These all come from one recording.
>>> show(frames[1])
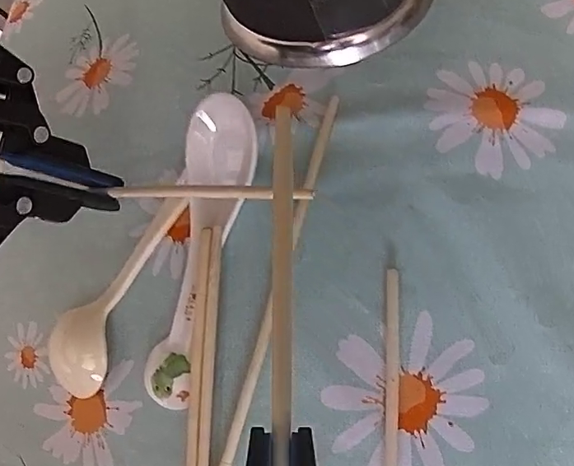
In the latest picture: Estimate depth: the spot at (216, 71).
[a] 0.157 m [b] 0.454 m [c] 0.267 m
[c]
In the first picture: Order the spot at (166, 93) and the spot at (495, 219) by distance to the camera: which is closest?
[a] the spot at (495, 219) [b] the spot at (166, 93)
[a]
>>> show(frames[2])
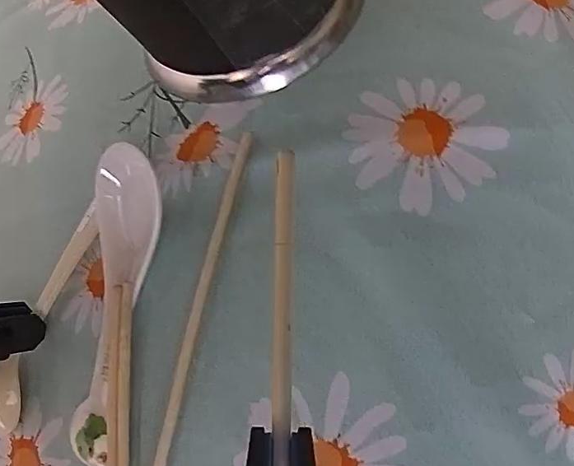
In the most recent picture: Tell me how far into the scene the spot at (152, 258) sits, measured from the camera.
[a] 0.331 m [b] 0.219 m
[b]
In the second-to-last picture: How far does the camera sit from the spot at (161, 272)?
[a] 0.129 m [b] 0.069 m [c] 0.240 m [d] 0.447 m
[c]
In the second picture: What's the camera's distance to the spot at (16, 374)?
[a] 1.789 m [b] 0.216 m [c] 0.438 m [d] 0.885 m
[b]
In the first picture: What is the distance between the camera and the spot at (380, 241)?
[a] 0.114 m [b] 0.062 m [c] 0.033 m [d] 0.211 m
[d]
